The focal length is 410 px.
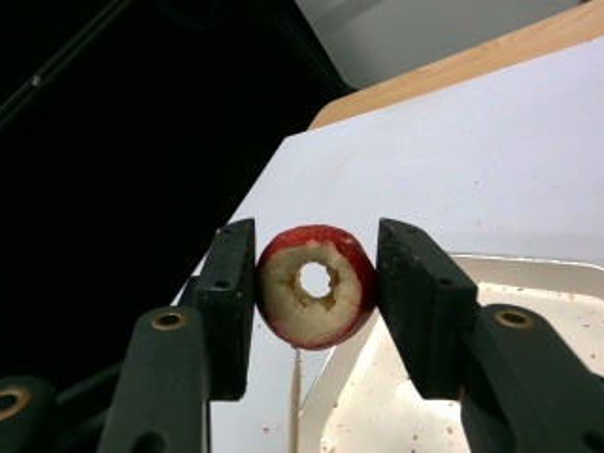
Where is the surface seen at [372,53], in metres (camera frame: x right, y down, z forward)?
(0.284, -0.696, 1.664)

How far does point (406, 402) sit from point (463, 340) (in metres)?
0.176

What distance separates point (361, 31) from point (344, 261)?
68.47 inches

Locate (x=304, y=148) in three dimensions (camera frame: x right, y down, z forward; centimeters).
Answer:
(0.3, -10.8, 56.7)

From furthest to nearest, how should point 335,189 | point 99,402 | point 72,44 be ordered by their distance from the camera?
point 72,44
point 335,189
point 99,402

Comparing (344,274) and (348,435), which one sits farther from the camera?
(348,435)

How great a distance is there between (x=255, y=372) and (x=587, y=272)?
0.787ft

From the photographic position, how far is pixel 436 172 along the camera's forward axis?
0.340m

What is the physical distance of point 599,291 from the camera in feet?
0.637

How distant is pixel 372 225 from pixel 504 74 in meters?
0.176

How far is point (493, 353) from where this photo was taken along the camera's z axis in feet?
0.205

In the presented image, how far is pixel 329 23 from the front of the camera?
5.480ft

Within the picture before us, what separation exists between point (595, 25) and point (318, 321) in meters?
0.400

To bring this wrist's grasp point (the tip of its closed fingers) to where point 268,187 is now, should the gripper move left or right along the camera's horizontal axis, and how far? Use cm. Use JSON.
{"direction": "left", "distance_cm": 4.9}

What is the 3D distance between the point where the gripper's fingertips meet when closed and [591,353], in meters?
0.150

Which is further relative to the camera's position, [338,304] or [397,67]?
[397,67]

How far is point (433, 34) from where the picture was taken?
4.864 ft

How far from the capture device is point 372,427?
0.230 m

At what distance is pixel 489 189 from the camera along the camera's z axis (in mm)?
289

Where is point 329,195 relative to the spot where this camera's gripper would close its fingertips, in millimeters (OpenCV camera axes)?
(25, -41, 323)

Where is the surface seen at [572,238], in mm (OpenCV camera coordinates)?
(145, 7, 226)

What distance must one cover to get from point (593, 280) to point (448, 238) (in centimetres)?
10.0

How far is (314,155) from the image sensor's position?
52.9cm

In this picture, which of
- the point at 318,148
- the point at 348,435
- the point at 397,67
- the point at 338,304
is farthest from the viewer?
the point at 397,67

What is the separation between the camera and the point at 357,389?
0.253m

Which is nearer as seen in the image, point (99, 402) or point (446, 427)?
point (99, 402)

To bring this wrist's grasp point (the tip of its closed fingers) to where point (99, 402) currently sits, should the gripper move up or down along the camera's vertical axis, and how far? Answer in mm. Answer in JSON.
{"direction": "down", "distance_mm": 19}
